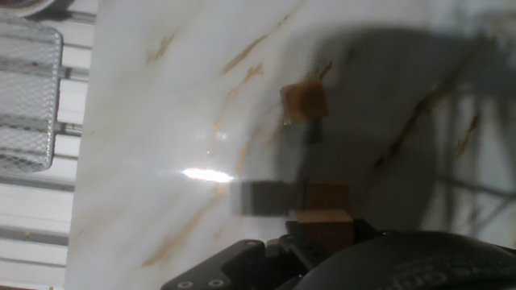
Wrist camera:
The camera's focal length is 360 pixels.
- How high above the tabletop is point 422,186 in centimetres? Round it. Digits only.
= 0
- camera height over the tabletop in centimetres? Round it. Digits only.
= 31
